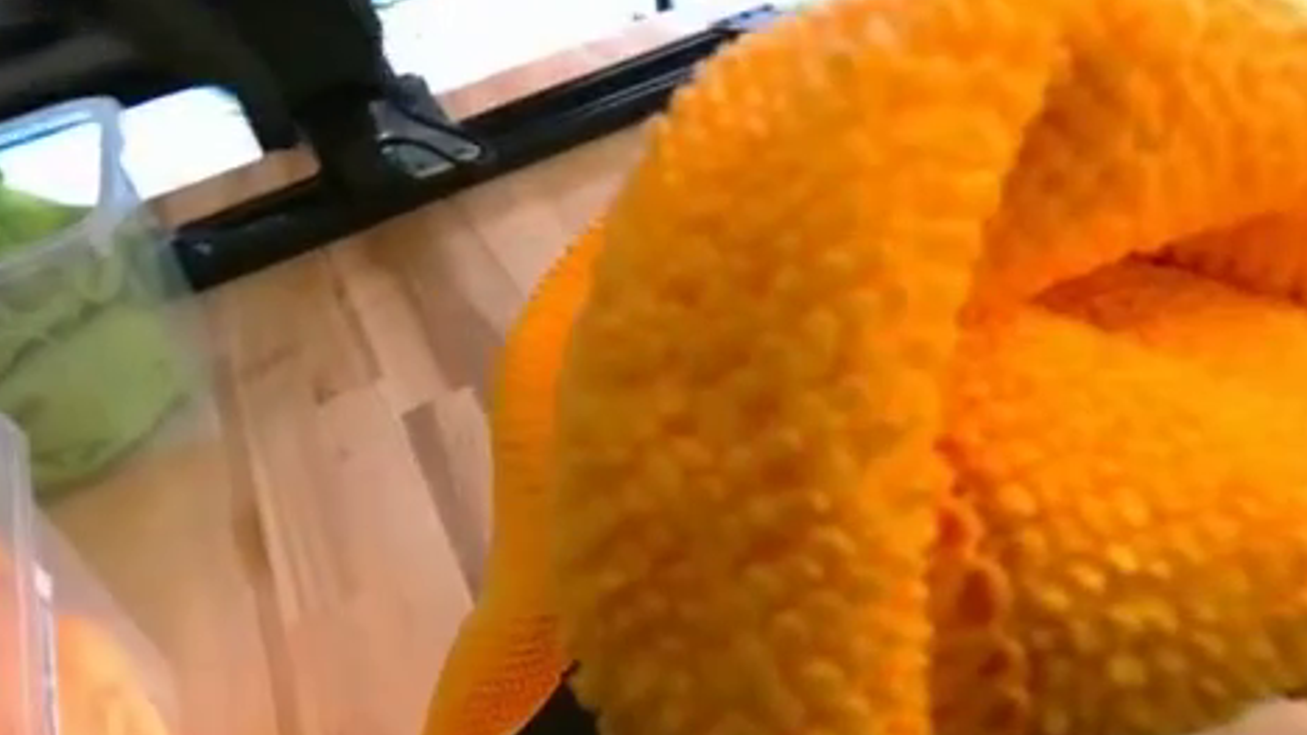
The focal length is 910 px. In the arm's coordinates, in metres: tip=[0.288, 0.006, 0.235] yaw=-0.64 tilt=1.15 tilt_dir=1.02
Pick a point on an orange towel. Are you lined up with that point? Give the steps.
Orange towel: at (973, 448)
Where the gripper would land if it went straight down: (742, 603)
Gap right in the image ≈ 0.020 m
Gap up in the image ≈ -0.018 m (measured in the arm's xy plane; from this camera angle, the point appears above the landing spot)
Image right, in the arm's axes = (cos(yaw), sin(yaw)) = (cos(-0.64), sin(-0.64)) = (0.802, -0.597)
Image up, in the arm's axes = (-sin(yaw), cos(yaw)) = (0.597, 0.802)
Move = gap right * image right + gap up * image up = 0.020 * (0.802, -0.597) + (-0.018) * (0.597, 0.802) = (0.005, -0.026) m
Goal = tip + move = (0.288, 0.006) + (0.005, -0.026) = (0.293, -0.020) m
Length of the move = sqrt(0.005^2 + (-0.026)^2) = 0.026 m
Lined up (within 0.02 m)? 0.026 >= 0.02, so no
